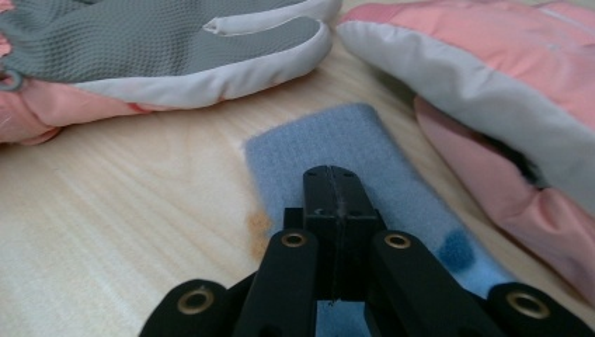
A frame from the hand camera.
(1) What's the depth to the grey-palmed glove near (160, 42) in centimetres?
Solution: 12.1 cm
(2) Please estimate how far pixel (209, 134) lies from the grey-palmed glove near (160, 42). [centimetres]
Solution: 4.1 cm
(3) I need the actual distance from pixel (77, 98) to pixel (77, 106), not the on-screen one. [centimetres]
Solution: 0.3 cm
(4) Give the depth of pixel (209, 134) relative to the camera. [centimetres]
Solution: 13.6 cm
